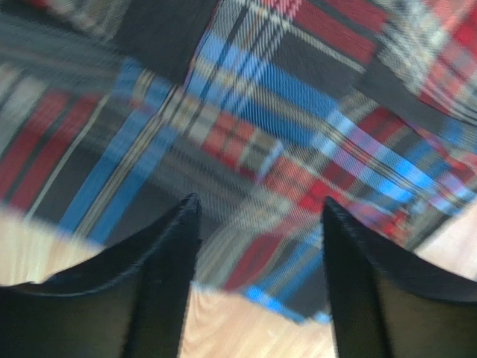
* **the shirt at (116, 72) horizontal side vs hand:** left
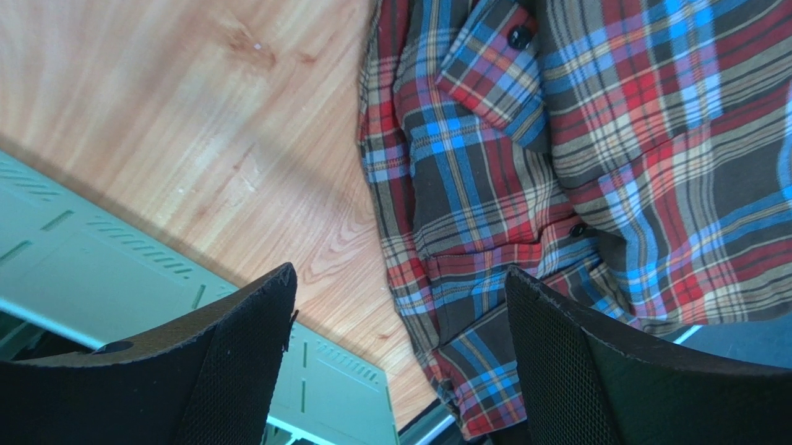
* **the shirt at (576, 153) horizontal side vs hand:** right
